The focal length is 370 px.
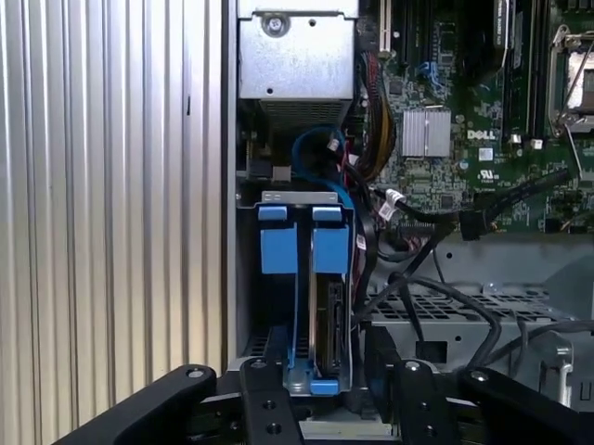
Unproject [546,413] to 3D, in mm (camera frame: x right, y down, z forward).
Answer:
(63, 48, 92)

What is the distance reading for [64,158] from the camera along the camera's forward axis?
1.190ft

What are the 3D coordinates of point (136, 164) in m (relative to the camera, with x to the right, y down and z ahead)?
(-0.160, -0.062, 0.364)

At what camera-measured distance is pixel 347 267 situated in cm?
21.8

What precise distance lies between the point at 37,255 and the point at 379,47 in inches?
15.33

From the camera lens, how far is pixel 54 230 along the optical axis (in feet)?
1.207

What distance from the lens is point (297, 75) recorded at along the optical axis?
0.199 m

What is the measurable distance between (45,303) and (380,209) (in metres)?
0.346

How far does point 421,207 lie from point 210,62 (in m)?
0.251

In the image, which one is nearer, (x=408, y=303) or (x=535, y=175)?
(x=408, y=303)

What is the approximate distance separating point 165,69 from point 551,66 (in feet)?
1.203

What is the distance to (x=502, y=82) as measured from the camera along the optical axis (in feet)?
1.109

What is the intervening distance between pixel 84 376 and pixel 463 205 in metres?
0.418

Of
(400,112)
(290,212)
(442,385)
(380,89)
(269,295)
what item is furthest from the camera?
(269,295)

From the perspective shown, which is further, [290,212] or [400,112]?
[400,112]

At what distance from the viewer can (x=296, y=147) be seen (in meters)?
0.272

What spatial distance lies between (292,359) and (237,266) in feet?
0.258

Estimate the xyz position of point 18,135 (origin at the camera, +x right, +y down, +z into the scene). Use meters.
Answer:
(-0.280, -0.091, 0.363)

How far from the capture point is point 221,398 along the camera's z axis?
0.329ft

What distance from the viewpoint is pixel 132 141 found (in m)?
0.363

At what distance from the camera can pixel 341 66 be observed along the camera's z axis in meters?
0.198

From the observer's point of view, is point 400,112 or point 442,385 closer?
point 442,385

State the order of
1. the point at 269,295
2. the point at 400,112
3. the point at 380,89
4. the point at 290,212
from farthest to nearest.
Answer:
the point at 269,295
the point at 400,112
the point at 380,89
the point at 290,212
